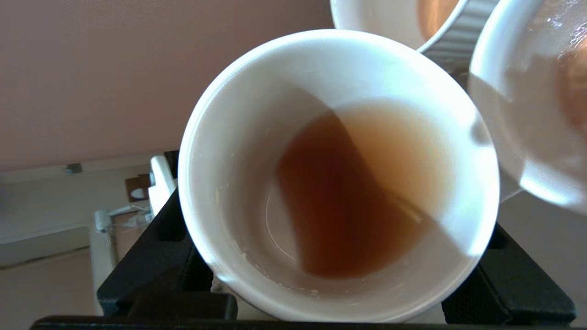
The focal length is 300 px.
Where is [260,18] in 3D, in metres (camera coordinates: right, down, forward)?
(-0.044, -0.201, 0.393)

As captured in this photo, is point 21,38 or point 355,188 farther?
point 21,38

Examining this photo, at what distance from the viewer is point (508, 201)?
22.3cm

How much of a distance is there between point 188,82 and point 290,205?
0.34 metres

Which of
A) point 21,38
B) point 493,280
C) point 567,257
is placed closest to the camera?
point 493,280

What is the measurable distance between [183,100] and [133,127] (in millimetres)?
77

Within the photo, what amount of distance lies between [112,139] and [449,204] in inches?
17.11

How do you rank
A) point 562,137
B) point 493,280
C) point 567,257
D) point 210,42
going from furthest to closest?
point 210,42 → point 567,257 → point 562,137 → point 493,280

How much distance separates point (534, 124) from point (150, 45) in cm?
37.3

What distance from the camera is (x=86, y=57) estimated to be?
32.5 centimetres

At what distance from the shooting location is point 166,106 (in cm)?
41.4

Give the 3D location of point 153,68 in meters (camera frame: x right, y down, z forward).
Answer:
(-0.175, -0.126, 0.369)

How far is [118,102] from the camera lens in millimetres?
377

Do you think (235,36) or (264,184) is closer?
(264,184)

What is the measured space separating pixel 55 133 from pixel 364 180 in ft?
1.32

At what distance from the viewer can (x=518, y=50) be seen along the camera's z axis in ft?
0.43

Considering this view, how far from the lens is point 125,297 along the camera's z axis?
0.07 meters

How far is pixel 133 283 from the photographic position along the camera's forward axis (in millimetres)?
71

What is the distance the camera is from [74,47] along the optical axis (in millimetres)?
313

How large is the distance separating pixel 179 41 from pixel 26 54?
14.9 cm

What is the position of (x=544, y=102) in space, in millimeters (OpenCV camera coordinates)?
(113, -30, 133)

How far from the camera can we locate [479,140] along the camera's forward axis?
80mm

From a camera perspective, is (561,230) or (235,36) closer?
(561,230)
